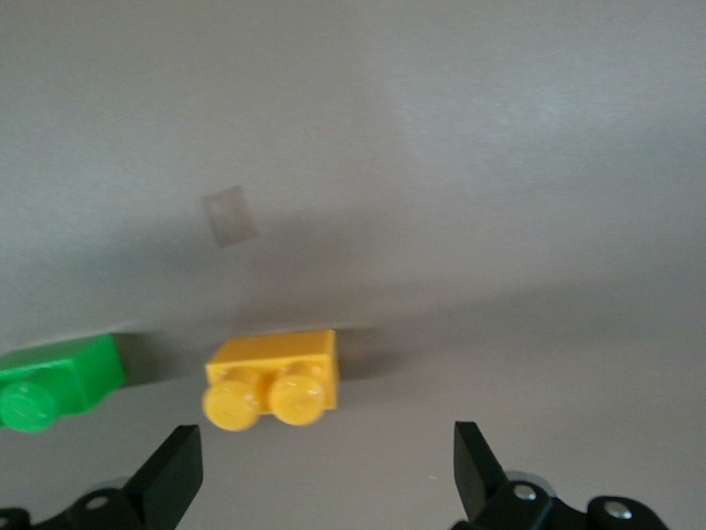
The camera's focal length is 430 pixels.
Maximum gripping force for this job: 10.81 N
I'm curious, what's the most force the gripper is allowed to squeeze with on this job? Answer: The maximum gripping force for this job is 10.81 N.
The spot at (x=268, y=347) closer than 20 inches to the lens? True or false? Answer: True.
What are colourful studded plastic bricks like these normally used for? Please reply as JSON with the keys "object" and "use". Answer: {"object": "toy building brick", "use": "snapping together with other bricks to build things in play"}
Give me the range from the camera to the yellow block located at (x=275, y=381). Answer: 8.3 inches.
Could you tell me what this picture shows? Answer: Two toy building bricks, one green and one yellow, lie on a plain grey surface with two black gripper fingers at the bottom edge.
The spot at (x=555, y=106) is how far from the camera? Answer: 8.8 inches.
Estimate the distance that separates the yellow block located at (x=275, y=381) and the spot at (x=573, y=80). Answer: 8.6 inches.
